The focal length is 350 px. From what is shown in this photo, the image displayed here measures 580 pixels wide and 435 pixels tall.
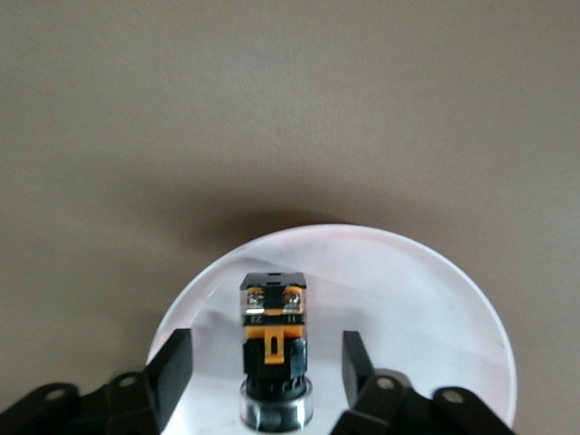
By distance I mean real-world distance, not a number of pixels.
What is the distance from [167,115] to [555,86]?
0.189 m

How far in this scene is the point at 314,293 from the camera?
0.183m

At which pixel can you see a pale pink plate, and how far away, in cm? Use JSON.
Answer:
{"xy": [417, 307], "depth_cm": 18.3}

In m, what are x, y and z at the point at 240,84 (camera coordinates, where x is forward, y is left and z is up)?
(0.167, 0.025, 0.064)

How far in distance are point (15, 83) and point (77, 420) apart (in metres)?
0.156

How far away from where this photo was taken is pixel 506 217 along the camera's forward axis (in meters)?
0.179

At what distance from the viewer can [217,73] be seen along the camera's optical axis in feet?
0.546

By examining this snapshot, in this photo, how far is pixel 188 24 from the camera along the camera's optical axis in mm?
163

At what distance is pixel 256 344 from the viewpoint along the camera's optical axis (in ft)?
0.504

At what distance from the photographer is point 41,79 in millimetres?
166

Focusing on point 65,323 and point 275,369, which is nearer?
point 275,369

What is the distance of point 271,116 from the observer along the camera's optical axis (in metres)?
0.170

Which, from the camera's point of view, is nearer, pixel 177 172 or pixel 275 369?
pixel 275 369

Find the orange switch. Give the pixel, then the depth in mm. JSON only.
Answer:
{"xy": [273, 349], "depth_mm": 154}

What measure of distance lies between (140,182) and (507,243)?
0.191 metres

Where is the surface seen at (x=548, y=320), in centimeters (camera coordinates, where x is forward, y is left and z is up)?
(19.0, -14.0, -5.5)

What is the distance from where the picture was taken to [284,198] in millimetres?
177

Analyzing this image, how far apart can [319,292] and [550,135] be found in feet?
0.458
